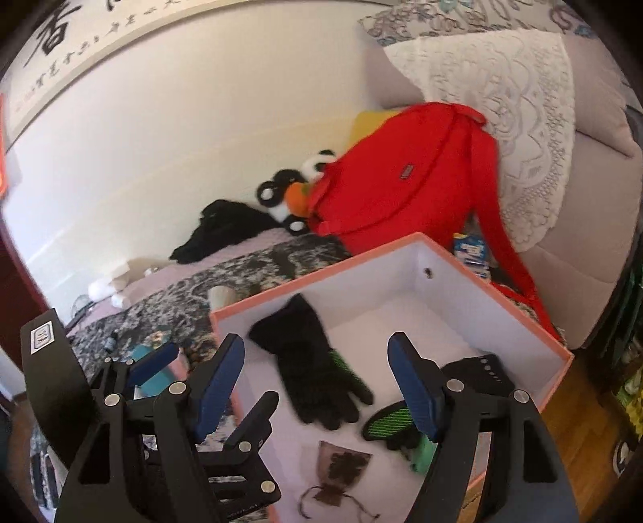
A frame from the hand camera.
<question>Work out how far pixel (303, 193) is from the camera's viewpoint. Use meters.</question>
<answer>0.648 meters</answer>
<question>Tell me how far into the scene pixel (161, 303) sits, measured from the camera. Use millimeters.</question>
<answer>574 millimeters</answer>
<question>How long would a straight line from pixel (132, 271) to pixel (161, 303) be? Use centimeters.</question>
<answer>35.5 centimeters</answer>
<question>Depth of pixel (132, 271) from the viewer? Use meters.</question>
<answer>0.761 meters</answer>
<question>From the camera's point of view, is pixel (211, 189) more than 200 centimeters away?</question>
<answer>nope</answer>
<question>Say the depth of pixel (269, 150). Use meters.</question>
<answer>0.758 meters</answer>
